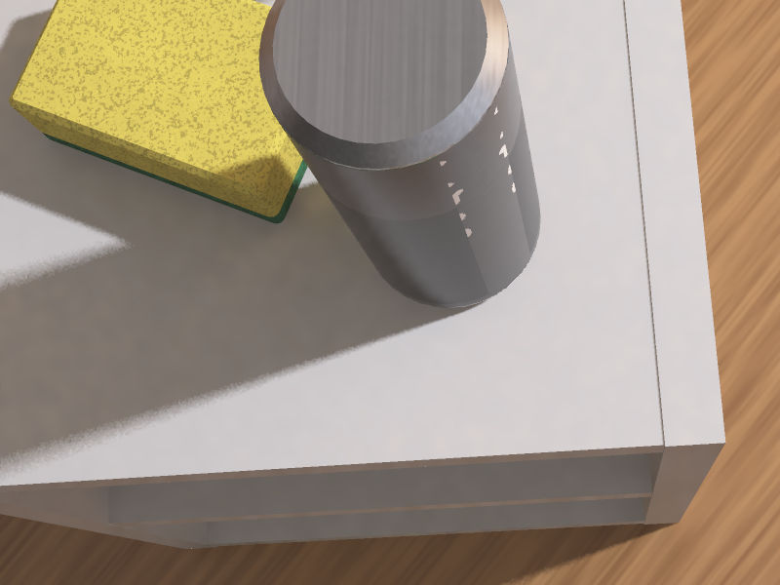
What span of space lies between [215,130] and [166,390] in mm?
80

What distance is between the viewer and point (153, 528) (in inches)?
23.78

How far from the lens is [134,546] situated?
2.318 ft

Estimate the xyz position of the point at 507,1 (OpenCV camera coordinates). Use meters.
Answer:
(0.037, -0.090, 0.425)

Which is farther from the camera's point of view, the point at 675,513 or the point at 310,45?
the point at 675,513

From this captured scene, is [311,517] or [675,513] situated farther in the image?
[311,517]

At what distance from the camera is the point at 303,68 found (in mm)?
284

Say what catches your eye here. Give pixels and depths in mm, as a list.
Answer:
- sponge (165,97): 401 mm

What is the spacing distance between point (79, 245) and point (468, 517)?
30.0 cm

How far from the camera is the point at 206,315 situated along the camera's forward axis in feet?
1.367

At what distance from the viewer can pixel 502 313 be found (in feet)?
1.319

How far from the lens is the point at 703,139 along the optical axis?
71.0 cm

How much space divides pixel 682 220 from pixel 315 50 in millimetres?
156

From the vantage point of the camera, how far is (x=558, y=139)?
1.352ft

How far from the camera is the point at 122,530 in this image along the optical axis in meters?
0.581

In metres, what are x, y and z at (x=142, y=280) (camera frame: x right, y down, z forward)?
(-0.076, -0.004, 0.423)

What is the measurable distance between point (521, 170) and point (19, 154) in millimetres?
184
